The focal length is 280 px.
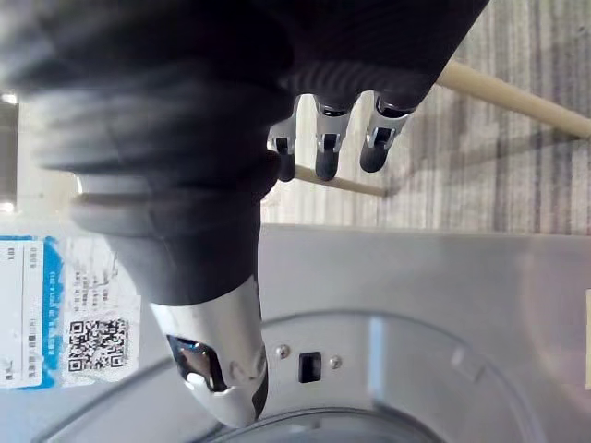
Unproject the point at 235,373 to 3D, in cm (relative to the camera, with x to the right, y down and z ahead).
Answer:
(-1.4, 3.6, 7.1)

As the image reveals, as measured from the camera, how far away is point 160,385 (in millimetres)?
143

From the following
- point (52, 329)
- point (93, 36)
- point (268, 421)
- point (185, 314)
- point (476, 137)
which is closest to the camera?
point (93, 36)

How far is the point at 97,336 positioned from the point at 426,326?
209 mm

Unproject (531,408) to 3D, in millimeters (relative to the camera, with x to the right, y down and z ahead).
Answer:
(216, 159, 246)

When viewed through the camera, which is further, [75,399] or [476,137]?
[476,137]

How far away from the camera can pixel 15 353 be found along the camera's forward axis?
0.394 feet

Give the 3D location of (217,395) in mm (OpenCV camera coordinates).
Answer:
(-19, 43, 72)

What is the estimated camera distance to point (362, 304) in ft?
0.624

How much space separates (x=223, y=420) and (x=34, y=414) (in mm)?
111

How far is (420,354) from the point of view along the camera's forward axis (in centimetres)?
20.6

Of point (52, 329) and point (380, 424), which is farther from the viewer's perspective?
point (380, 424)

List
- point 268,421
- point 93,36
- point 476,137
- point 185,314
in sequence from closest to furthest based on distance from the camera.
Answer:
point 93,36
point 185,314
point 268,421
point 476,137

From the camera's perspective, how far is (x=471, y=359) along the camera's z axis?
222mm

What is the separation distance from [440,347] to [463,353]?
0.078 feet

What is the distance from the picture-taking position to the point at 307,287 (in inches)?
6.95

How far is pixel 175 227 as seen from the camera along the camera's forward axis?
5.2 cm

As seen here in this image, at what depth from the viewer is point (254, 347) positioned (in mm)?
73

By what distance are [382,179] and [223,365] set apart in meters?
0.754

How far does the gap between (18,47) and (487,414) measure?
32.8 centimetres

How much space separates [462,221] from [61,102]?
2.047 ft

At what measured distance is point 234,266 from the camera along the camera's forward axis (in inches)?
2.43

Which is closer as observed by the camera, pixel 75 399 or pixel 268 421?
pixel 75 399
